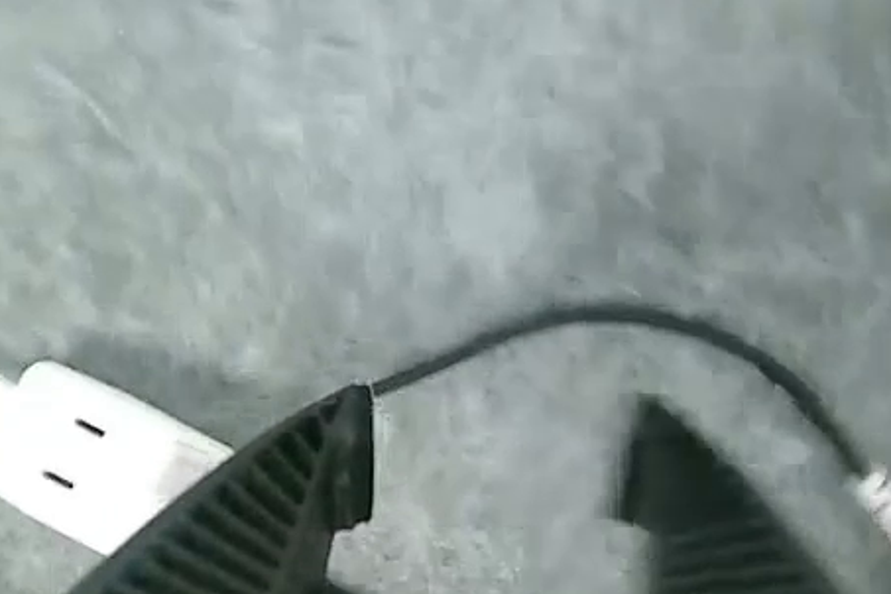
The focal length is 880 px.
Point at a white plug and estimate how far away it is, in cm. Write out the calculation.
Pixel: (77, 453)
Edges: (49, 526), (120, 392)
Size in pixels = sqrt((120 - 49)^2 + (526 - 392)^2) = 152 px
Physical size: about 3.6 cm
Distance from the camera = focal length * physical size / size in pixels = 880 * 3.6 / 152 = 20.8 cm
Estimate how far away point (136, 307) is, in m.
0.200
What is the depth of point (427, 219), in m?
0.198
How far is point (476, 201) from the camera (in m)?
0.198
